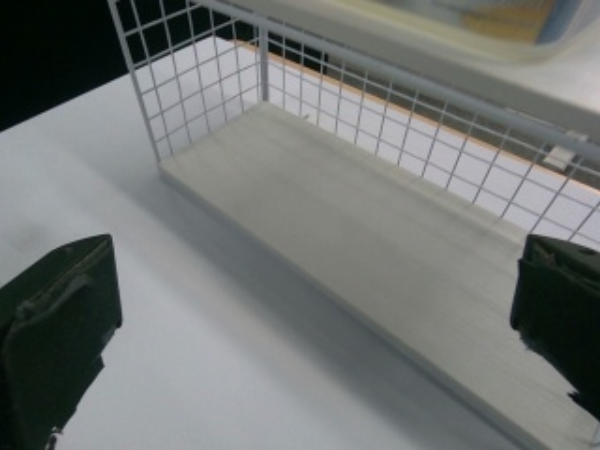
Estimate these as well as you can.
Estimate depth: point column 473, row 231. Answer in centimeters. Approximately 34.2 centimeters.
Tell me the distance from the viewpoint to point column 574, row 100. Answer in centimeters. Around 13.2 centimeters.
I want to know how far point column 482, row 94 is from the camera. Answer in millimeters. Maybe 147 millimeters.
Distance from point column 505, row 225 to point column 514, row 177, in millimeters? Estimated: 86 millimeters.
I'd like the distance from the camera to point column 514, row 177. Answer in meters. It's about 0.406 meters away.
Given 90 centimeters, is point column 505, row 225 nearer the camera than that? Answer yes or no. yes
